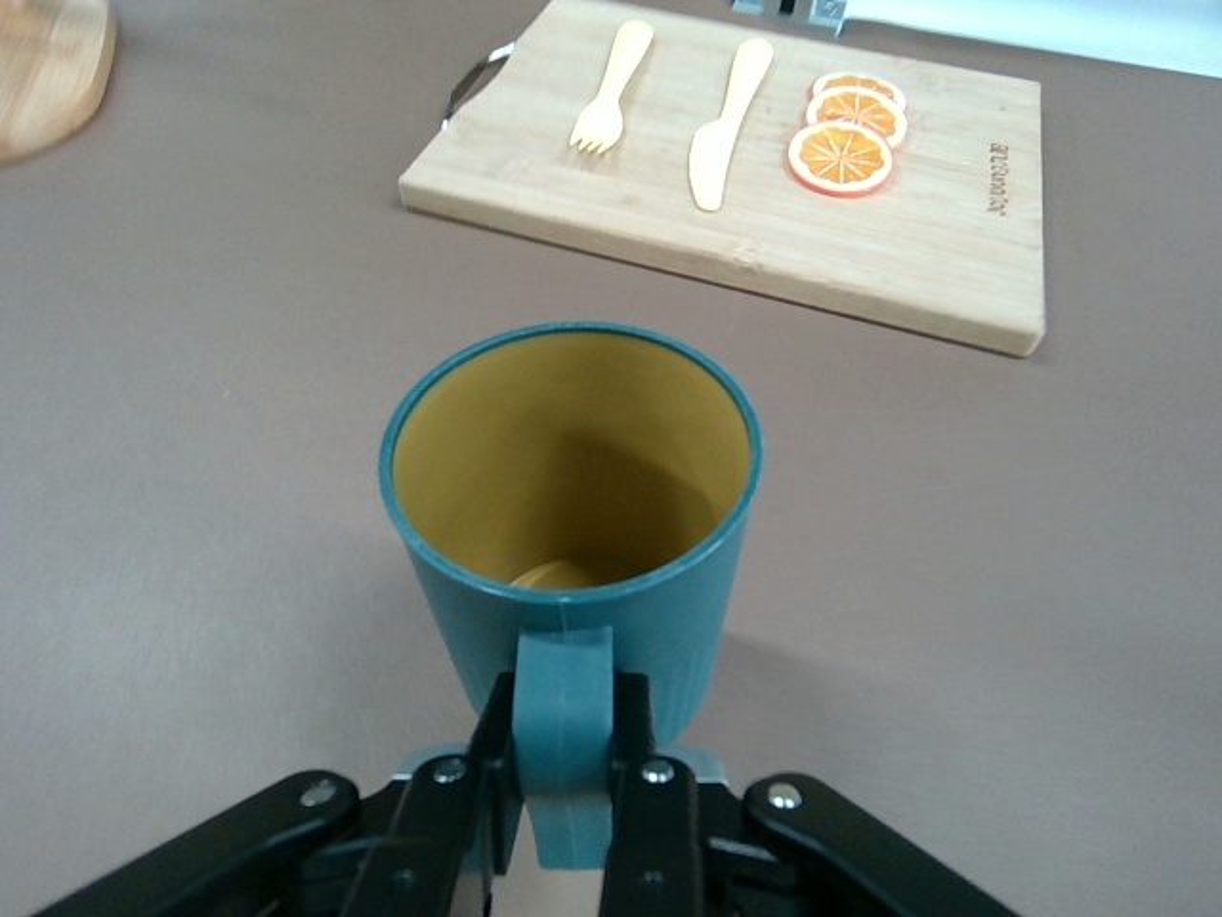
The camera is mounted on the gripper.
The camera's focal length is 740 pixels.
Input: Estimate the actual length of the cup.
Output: ~10.8 cm.
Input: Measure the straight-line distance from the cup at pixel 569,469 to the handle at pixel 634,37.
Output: ~38.1 cm.
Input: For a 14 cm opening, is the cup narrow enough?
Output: Yes.
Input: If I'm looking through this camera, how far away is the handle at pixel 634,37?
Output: ~46.8 cm.
